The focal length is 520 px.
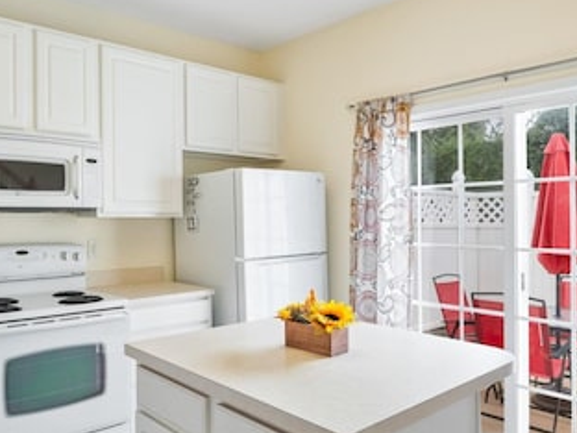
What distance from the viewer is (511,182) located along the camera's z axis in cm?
283

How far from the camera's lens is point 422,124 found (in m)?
3.20

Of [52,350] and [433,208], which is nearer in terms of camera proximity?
[52,350]

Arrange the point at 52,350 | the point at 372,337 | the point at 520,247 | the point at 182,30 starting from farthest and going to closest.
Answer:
the point at 182,30
the point at 520,247
the point at 52,350
the point at 372,337

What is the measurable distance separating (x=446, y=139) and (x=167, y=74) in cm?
174

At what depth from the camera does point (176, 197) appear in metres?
3.30

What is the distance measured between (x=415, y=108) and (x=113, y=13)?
1.98 meters

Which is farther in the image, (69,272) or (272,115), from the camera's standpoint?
(272,115)

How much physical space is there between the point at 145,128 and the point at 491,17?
2020 millimetres

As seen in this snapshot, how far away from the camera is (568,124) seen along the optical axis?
267 cm

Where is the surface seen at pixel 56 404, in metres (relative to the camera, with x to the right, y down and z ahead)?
(-1.12, 0.90, 2.40)

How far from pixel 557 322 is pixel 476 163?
920 millimetres

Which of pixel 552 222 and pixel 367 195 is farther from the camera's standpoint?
pixel 367 195

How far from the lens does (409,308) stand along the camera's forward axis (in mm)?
3146

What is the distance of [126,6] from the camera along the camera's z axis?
10.5 ft

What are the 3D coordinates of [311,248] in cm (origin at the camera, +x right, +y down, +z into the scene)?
(14, 21, 347)

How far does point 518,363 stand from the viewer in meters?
2.84

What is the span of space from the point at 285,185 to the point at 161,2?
1363 mm

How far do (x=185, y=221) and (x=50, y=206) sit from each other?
947mm

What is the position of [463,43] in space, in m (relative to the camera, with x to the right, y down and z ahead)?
(0.94, -0.95, 2.97)

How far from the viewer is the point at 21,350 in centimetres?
227

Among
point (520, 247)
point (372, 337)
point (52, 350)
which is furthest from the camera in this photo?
point (520, 247)

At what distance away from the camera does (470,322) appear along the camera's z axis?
3.06 m
